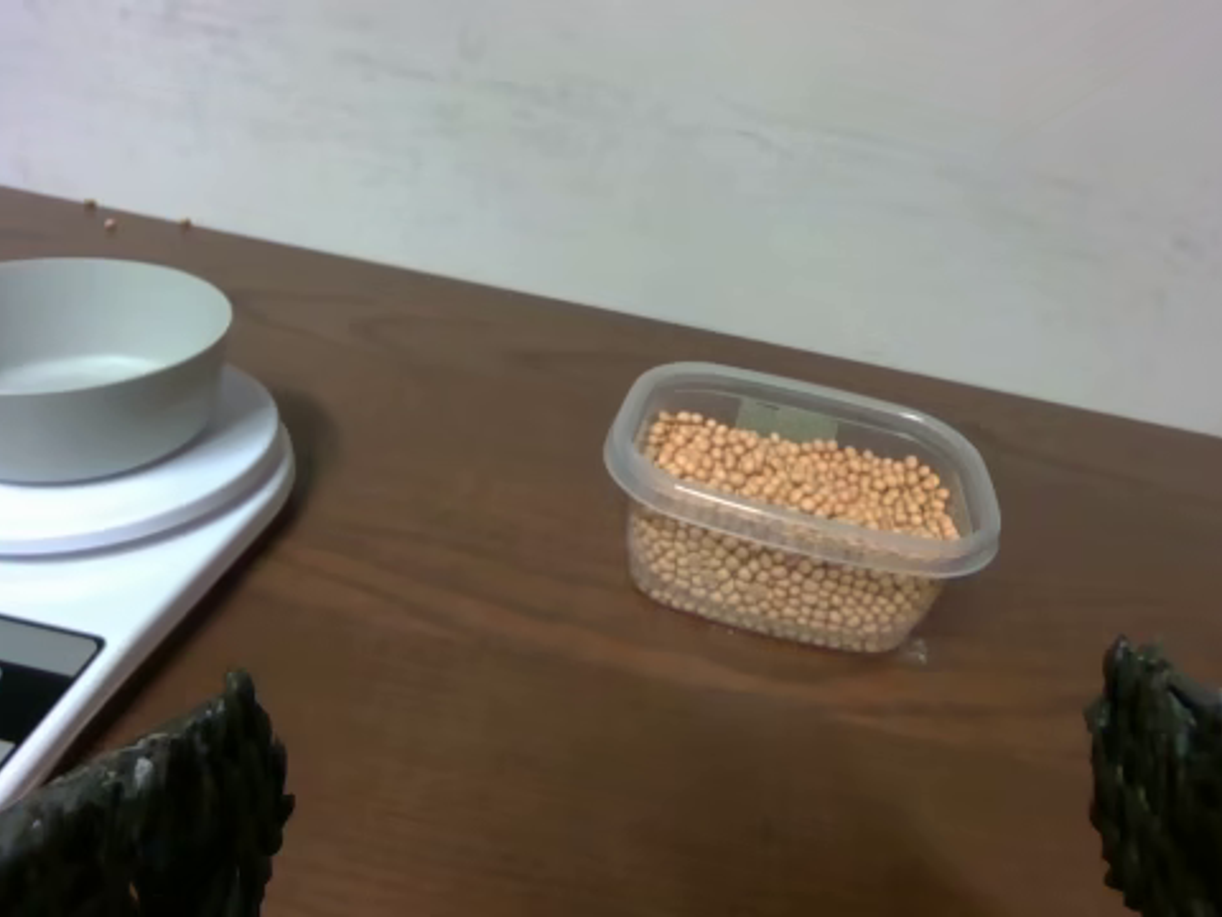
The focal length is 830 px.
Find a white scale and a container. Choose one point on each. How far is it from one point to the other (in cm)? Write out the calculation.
White scale: pixel (31, 584), depth ≈ 27.8 cm
Container: pixel (790, 574), depth ≈ 31.7 cm
Offset across the image ≈ 26.3 cm
Depth offset = 31.7 - 27.8 = 3.9 cm
Straight-line distance = sqrt(offset across the image^2 + depth offset^2) = sqrt(26.3^2 + 3.9^2) = 26.6 cm
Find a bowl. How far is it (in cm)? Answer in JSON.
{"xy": [44, 360], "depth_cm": 35.1}
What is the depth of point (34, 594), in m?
0.274
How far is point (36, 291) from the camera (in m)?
0.343
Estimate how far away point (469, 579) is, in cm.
34.7
